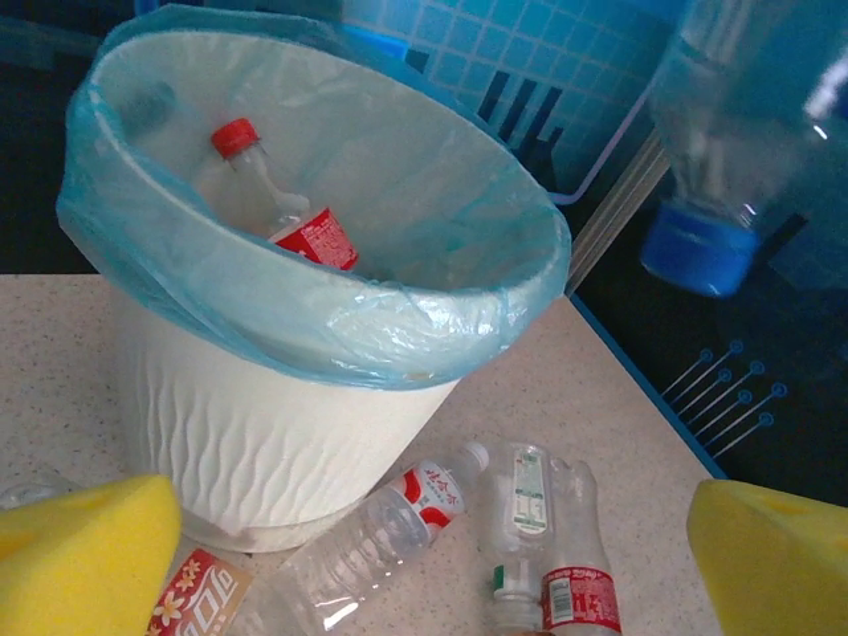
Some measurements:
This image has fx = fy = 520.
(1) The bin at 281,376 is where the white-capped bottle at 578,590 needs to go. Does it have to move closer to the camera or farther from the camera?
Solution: closer
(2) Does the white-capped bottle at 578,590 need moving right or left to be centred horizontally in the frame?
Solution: left
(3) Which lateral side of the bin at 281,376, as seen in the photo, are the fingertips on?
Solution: right
